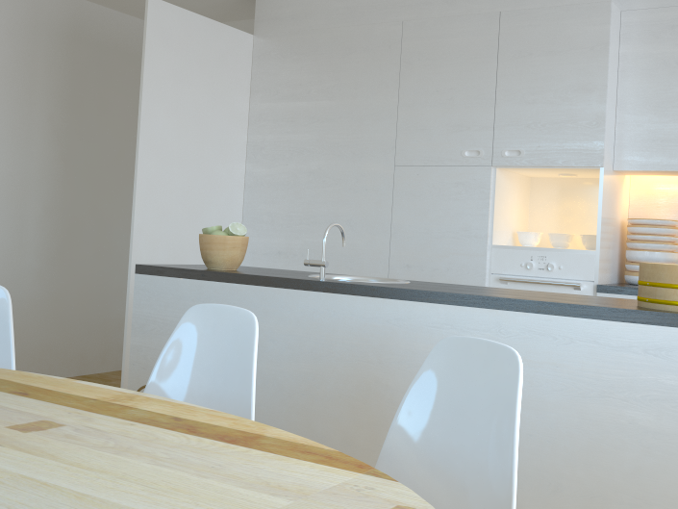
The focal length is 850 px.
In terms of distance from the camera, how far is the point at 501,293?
2918 millimetres

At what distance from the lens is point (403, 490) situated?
133cm

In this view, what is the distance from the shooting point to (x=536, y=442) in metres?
2.64

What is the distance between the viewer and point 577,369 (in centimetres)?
258

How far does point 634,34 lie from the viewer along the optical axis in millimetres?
4438

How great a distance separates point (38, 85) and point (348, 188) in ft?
7.59

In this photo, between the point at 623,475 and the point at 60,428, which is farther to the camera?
the point at 623,475

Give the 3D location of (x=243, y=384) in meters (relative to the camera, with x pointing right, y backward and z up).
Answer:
(-0.25, -2.29, -0.35)

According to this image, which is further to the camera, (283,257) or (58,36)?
(58,36)

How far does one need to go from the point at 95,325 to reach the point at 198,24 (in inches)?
97.5

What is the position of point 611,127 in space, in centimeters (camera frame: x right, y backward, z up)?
(142, -442, 66)

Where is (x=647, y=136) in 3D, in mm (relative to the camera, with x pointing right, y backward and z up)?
(1603, -4400, 615)

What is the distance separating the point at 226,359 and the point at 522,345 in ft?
3.06

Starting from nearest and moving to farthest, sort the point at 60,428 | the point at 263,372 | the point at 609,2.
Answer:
the point at 60,428 → the point at 263,372 → the point at 609,2

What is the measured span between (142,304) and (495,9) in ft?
8.33

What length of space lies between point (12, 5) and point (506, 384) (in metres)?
4.84

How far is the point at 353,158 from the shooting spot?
201 inches

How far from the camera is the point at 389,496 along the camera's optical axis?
1287mm

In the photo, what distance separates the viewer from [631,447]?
249 centimetres

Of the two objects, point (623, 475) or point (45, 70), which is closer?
point (623, 475)

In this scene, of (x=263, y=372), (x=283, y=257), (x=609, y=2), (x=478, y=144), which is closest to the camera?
(x=263, y=372)

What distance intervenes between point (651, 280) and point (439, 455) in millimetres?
1046

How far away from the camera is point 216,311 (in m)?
2.43
